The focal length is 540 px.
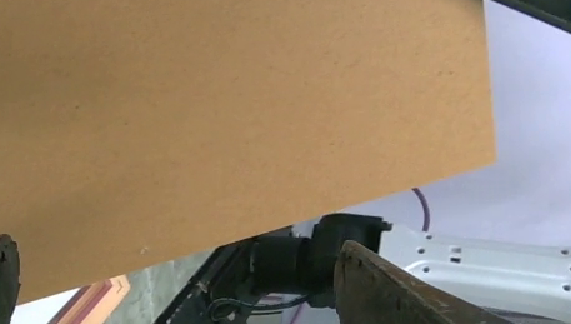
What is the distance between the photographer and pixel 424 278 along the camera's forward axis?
0.497 meters

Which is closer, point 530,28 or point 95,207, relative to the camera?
point 95,207

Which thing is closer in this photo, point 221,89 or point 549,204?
point 221,89

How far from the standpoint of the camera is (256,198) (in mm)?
267

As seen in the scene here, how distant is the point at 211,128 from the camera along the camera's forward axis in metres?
0.246

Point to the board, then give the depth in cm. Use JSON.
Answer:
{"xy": [106, 69], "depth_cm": 22.6}

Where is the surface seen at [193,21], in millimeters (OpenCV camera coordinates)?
(-39, -58, 222)

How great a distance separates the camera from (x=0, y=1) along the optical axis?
0.680 feet

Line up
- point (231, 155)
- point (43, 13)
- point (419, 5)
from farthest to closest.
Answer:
point (231, 155), point (419, 5), point (43, 13)

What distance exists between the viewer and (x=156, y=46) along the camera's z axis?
225 mm

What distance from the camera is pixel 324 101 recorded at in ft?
0.809

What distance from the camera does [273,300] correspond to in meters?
0.643

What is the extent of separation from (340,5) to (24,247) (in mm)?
197

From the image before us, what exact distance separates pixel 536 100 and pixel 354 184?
52.4 centimetres

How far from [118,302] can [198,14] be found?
0.250 m

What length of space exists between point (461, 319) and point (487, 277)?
42.3 centimetres

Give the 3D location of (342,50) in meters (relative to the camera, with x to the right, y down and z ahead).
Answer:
(0.023, -0.047, 0.237)

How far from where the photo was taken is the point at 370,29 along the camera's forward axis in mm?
235
